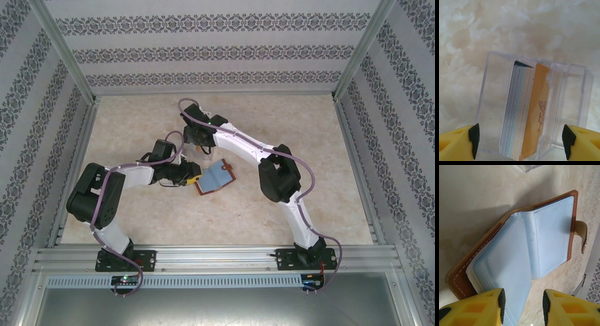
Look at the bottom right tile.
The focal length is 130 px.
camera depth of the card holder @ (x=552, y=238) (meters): 0.149
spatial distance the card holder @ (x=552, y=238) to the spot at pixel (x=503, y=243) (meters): 0.070
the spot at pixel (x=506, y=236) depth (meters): 0.101
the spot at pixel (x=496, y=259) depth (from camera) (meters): 0.093
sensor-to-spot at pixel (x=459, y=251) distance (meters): 0.093
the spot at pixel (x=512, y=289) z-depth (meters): 0.120
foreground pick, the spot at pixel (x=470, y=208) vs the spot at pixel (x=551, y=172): spot at pixel (x=470, y=208)
